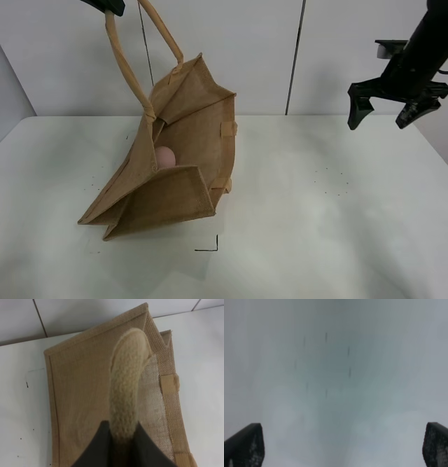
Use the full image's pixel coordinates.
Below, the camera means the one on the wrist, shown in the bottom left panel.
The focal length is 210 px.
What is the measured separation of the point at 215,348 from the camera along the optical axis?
481 mm

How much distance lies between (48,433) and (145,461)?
14.85 inches

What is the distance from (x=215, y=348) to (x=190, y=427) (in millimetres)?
190

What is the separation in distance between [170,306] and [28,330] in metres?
0.31

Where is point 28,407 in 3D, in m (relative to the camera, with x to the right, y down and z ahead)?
(-0.172, 0.047, 0.429)

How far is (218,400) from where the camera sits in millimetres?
452

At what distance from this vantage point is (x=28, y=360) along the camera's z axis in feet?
1.48

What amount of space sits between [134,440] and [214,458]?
15.59 inches

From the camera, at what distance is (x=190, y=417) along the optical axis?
1.423 feet

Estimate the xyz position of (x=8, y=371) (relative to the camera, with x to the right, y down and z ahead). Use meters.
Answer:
(-0.217, -0.026, 0.442)

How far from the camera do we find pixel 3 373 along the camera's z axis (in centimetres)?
44.0

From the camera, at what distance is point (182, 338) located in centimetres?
47.8

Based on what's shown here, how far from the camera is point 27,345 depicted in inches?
18.09

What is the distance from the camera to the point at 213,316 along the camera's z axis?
50.5cm
